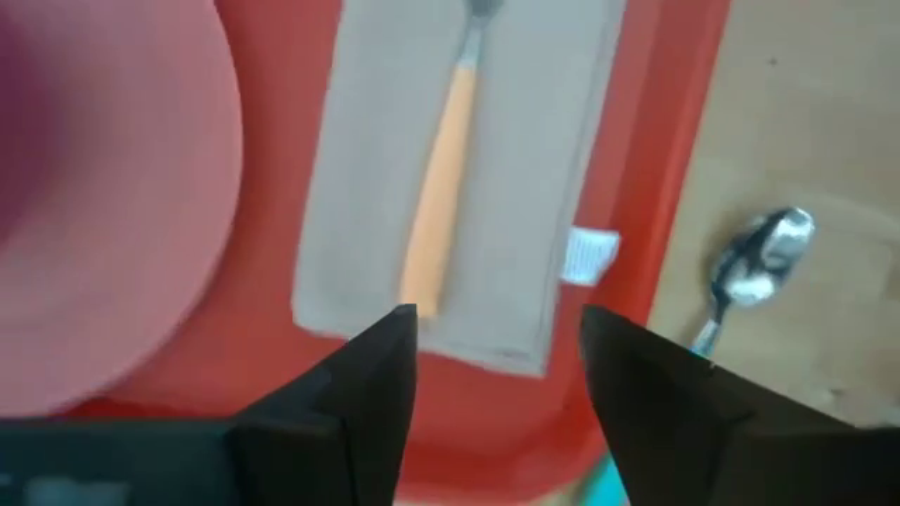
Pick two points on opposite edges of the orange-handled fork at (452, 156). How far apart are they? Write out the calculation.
Actual size ≈ 1.7 cm
Edges: (430, 152), (466, 160)
Size in the image = sqrt((466 - 430)^2 + (160 - 152)^2) = 37 px
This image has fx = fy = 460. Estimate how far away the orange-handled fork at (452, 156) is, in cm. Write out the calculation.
Distance from the camera = focal length * actual size / size in the image = 460 * 1.7 / 37 = 21.1 cm
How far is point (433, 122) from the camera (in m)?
0.204
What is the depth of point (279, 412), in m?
0.058
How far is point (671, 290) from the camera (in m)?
0.236
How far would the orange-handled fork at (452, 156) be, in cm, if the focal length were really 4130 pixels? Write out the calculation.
Distance from the camera = focal length * actual size / size in the image = 4130 * 1.7 / 37 = 189.8 cm
